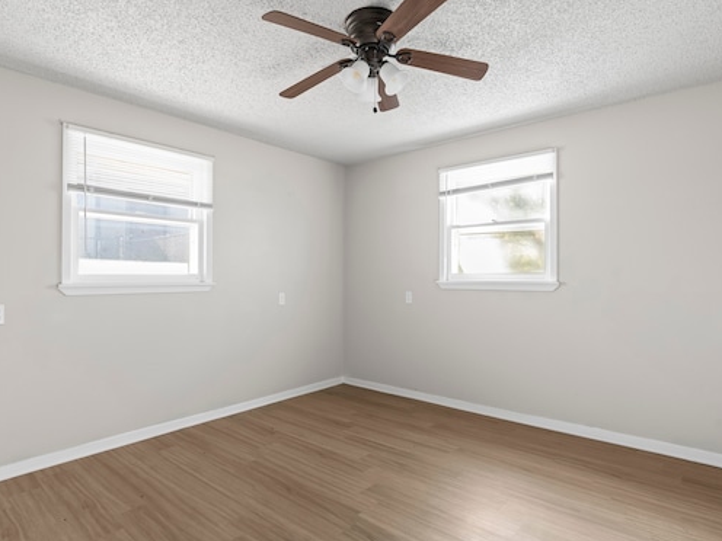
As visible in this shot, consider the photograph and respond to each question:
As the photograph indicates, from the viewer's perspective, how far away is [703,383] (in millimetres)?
2850

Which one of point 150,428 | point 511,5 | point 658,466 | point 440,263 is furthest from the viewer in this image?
point 440,263

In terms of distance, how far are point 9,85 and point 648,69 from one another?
13.3 feet

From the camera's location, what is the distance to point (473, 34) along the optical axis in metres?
2.34

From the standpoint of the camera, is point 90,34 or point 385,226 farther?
point 385,226

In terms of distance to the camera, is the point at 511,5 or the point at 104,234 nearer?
the point at 511,5

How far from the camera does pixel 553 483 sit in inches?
101

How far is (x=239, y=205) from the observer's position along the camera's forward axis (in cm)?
404

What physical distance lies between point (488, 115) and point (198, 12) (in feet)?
7.46

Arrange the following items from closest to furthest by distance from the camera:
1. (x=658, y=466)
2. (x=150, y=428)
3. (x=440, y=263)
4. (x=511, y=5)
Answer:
(x=511, y=5) < (x=658, y=466) < (x=150, y=428) < (x=440, y=263)

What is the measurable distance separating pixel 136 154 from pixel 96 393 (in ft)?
6.00

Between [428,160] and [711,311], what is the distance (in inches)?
104

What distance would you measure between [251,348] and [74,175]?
6.61 ft

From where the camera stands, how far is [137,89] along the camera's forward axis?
10.0ft

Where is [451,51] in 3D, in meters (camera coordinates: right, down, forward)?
(0.54, -1.29, 2.52)

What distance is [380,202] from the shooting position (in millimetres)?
4745

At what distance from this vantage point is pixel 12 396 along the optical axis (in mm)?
2745

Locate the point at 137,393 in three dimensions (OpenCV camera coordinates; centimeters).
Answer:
(-173, 95, 332)

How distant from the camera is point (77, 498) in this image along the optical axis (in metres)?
2.43

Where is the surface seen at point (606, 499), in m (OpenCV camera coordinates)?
(1.38, 1.29, 2.37)

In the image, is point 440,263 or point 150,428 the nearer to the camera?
point 150,428

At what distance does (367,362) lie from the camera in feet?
15.9

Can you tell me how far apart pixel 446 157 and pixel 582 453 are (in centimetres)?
279
